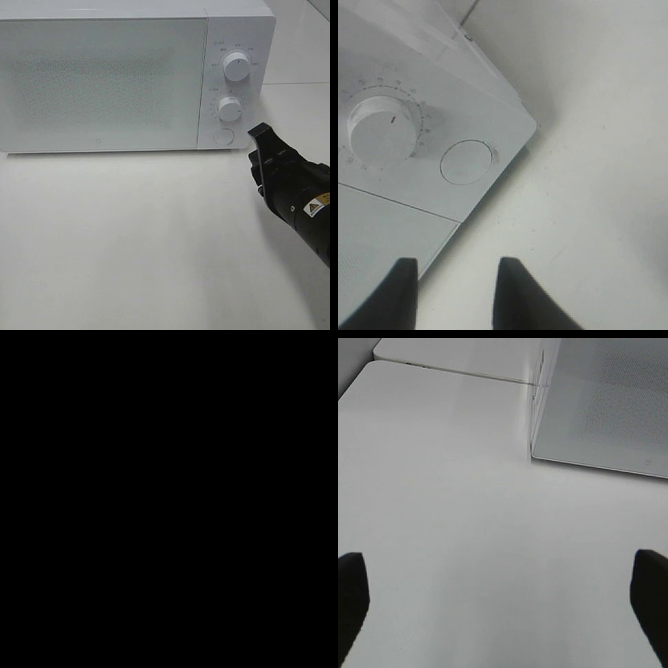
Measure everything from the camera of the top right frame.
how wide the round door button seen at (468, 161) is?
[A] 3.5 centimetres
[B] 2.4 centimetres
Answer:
A
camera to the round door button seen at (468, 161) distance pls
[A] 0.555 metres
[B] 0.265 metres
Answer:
B
